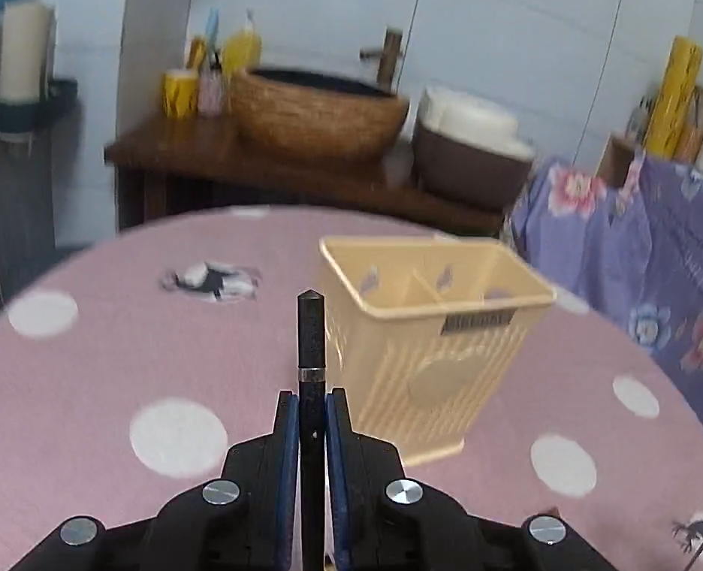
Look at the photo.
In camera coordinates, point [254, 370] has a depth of 380mm.
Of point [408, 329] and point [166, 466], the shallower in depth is point [408, 329].
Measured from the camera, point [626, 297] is 898mm away.
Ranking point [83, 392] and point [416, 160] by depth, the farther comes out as point [416, 160].
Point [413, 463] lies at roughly 331mm from the camera.
